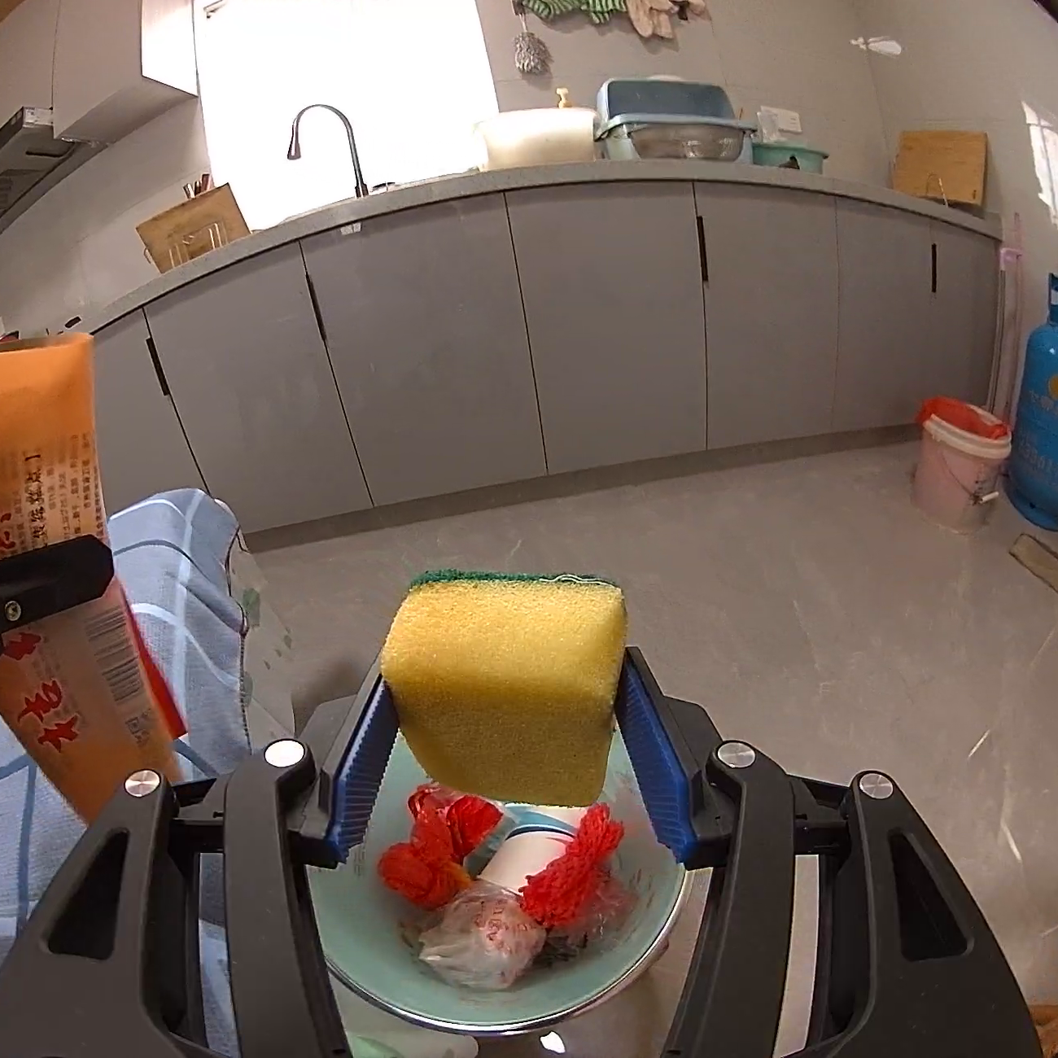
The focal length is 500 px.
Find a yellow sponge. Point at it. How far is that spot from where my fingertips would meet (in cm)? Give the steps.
Where the fingertips would meet: at (509, 673), depth ≈ 12.9 cm
Yellow sponge: at (501, 670), depth ≈ 9.5 cm
Forward = object depth − fingertip depth = 9.5 − 12.9 = -3.4 cm
Right of the fingertips ≈ -0.2 cm
Down from the fingertips ≈ -1.0 cm
Total distance = √(forward² + right² + down²) = √((-3.4)² + (-0.2)² + (-1.0)²) = 3.5 cm
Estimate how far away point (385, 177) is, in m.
1.211
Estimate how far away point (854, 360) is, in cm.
104.8
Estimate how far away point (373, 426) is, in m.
1.086
